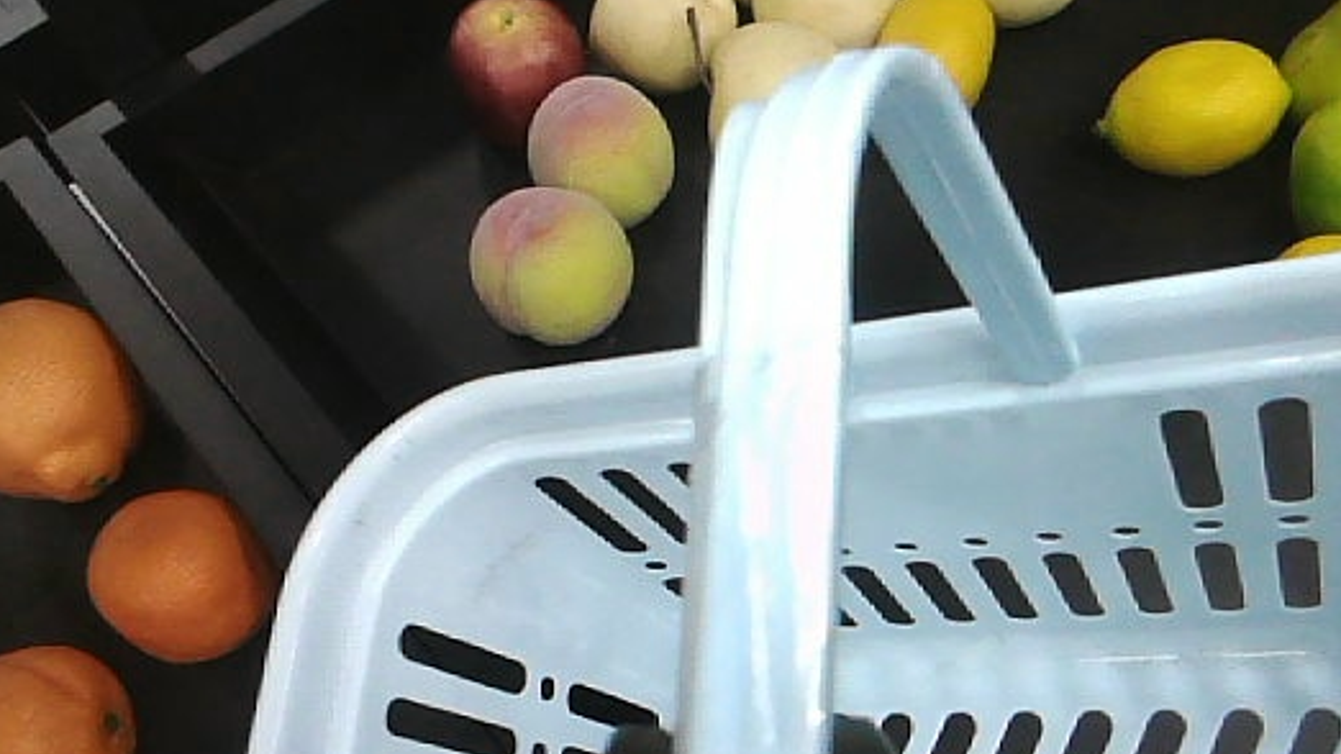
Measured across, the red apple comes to 0.07 metres.
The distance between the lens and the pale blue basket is 0.26 metres.
